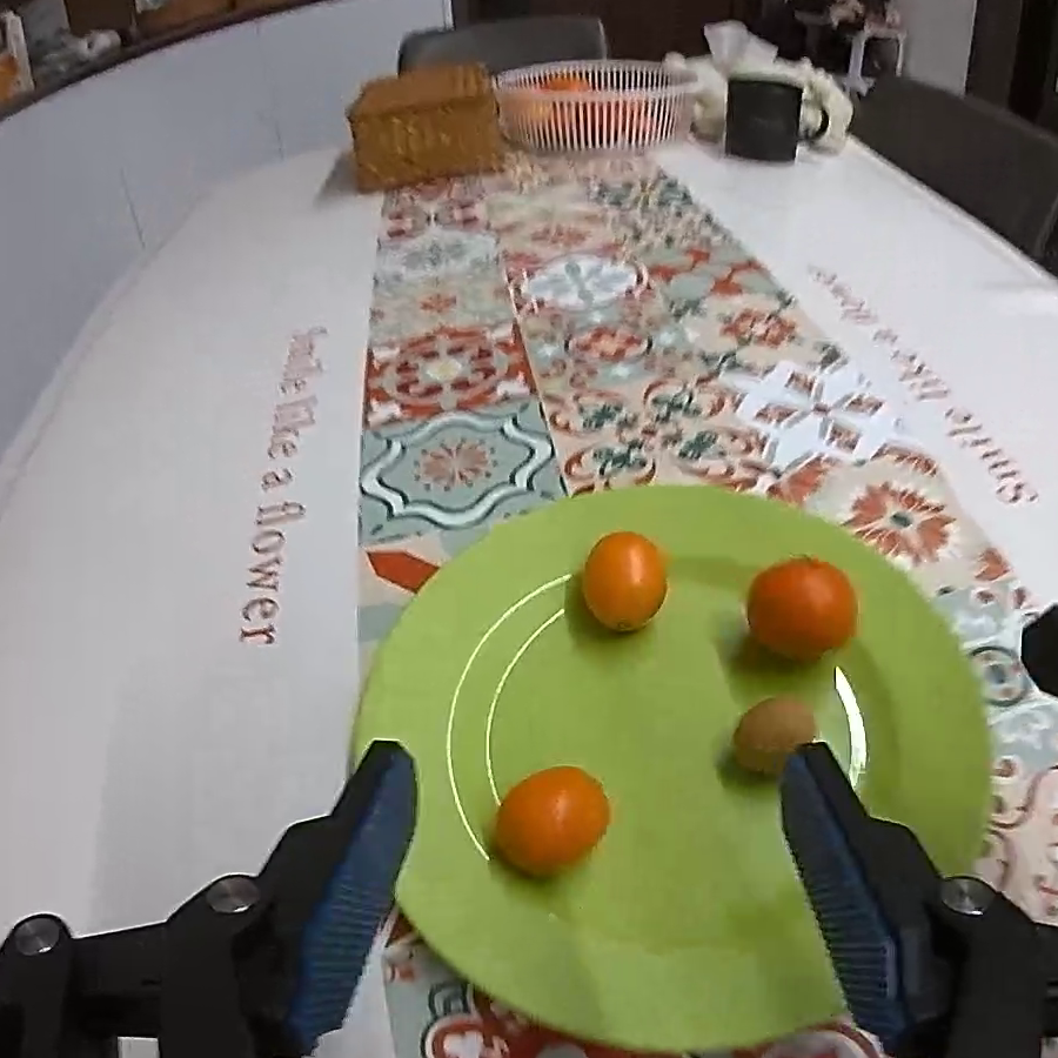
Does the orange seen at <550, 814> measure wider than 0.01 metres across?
yes
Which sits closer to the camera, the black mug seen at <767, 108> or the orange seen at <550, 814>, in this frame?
orange
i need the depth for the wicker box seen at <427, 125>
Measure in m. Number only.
0.622
